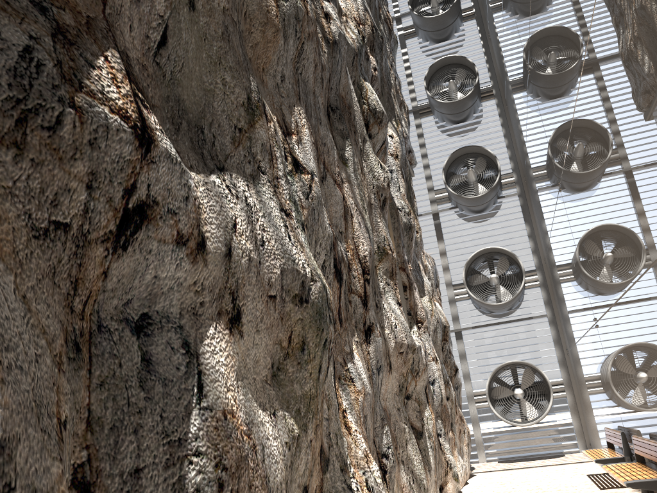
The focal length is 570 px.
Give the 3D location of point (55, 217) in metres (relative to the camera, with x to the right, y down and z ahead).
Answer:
(-0.92, -0.10, 1.91)

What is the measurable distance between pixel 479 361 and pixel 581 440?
319 cm

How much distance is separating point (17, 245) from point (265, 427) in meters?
1.65

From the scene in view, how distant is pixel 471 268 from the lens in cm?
1628

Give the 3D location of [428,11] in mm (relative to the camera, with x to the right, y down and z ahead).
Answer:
(3403, -7999, 19408)

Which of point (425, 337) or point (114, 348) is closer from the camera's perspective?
point (114, 348)

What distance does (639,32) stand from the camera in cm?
458

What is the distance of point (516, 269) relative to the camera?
15318mm

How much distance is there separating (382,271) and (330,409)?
338 cm

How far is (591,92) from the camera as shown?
6.57 meters

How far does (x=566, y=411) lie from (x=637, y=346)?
29.3ft

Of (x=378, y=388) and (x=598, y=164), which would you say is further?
(x=598, y=164)

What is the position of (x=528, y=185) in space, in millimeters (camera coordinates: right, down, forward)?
(5657, -1716, 16105)

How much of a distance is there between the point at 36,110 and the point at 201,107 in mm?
1561

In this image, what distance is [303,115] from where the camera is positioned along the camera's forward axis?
5.18 metres

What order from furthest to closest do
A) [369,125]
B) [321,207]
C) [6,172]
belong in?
1. [369,125]
2. [321,207]
3. [6,172]

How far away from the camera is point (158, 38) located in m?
3.01

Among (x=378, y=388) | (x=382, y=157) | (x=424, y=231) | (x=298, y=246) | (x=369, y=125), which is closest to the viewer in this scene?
(x=298, y=246)

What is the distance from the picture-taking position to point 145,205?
7.69ft

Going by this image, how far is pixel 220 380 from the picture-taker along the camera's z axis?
2618 millimetres

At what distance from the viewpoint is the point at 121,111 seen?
2.22 m

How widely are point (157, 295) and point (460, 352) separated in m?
14.6

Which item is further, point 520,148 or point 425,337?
point 520,148
